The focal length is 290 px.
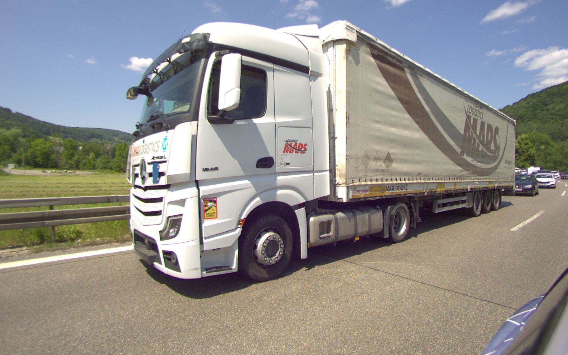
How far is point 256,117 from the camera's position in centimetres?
416

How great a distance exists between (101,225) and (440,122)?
8.84 metres

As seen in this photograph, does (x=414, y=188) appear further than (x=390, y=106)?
Yes

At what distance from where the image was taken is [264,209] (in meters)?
4.82

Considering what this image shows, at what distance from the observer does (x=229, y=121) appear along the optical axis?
12.3ft

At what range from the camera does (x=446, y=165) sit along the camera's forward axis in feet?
26.5

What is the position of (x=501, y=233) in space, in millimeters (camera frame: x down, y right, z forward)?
(1425, 5510, 7307)

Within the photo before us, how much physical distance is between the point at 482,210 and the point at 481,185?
90 cm

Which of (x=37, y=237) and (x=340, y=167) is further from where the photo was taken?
(x=37, y=237)

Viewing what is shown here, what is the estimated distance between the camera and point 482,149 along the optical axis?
33.9ft

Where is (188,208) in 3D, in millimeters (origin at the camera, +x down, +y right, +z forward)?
(412, -1131, 3642)

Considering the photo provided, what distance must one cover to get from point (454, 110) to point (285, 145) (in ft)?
21.7

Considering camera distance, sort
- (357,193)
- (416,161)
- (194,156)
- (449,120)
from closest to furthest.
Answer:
(194,156), (357,193), (416,161), (449,120)

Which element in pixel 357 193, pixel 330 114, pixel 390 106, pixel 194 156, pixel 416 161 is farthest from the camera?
pixel 416 161

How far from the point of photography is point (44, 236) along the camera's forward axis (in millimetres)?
6210

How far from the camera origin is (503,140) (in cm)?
1220

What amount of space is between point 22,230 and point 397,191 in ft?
26.5

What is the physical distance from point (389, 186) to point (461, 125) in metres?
4.51

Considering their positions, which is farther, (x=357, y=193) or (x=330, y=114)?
(x=357, y=193)

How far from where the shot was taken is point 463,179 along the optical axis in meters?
8.95

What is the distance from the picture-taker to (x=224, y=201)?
3.68 metres

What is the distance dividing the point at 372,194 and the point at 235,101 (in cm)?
342

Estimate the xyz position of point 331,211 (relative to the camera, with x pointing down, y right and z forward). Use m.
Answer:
(0.63, 0.89, 5.10)
